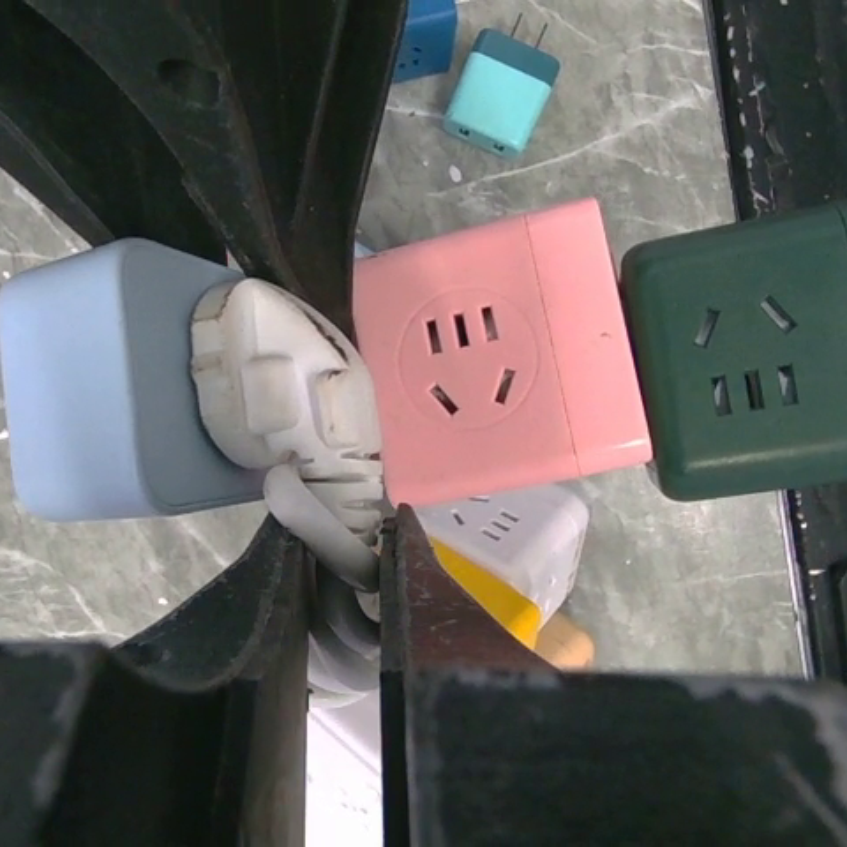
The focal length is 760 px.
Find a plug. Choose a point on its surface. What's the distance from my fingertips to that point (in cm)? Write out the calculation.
Where the fingertips would meet: at (358, 517), depth ≈ 14.9 cm
Plug: at (784, 307), depth ≈ 15.1 cm
Forward = object depth − fingertip depth = 15.1 − 14.9 = 0.2 cm
Right of the fingertips ≈ 8.5 cm
Down from the fingertips ≈ -4.1 cm
Distance = √(forward² + right² + down²) = √(0.2² + 8.5² + (-4.1)²) = 9.4 cm
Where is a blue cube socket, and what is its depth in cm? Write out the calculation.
Pixel: (509, 78)
Opposite edges: (461, 77), (540, 112)
Size in pixels = √((540 − 461)² + (112 − 77)²) = 86 px
True size ≈ 4.0 cm
Depth = focal length × true size / size in pixels = 760 × 4.0 / 86 = 35.3 cm
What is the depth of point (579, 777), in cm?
3.1
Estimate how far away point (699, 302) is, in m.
0.155
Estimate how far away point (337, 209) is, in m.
0.158
